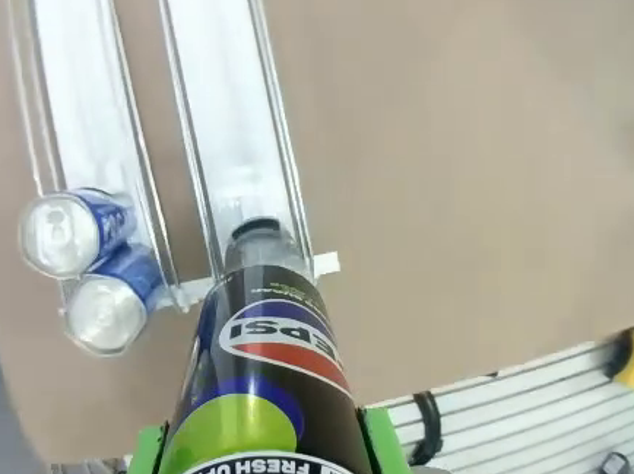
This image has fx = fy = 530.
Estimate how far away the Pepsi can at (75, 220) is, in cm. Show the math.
Real size ≈ 4.8 cm
Endpoints: (70, 191), (84, 269)
Size in the image = sqrt((84 - 70)^2 + (269 - 191)^2) = 79 px
Distance from the camera = focal length * real size / size in the image = 530 * 4.8 / 79 = 32.2 cm
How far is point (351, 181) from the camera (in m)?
0.444
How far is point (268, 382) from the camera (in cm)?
12.4
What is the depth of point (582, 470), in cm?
66.3
